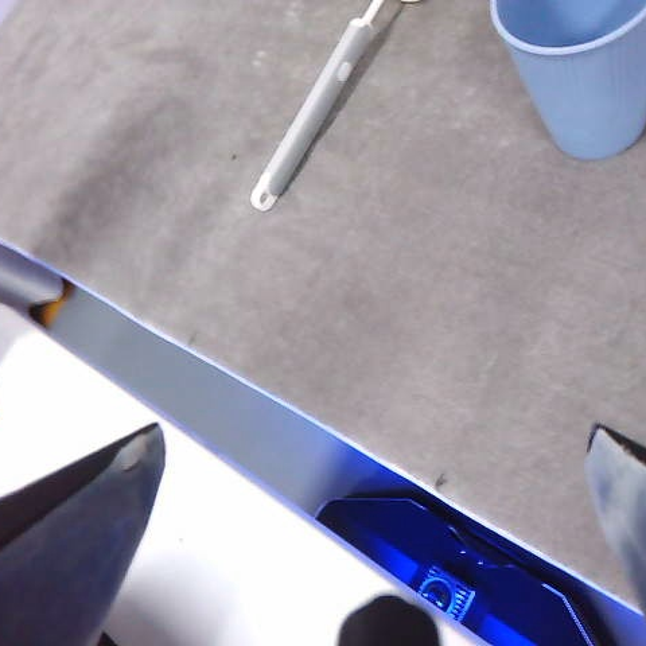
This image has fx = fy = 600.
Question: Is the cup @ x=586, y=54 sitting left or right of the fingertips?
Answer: I'd say right.

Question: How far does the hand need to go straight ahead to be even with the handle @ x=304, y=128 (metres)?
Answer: Looks like 0.367 m.

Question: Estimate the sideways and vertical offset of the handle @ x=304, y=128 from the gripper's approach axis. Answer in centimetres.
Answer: The gripper should go 5.6 cm to the left and 4.2 cm up.

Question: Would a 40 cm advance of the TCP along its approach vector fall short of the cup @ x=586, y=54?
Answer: No

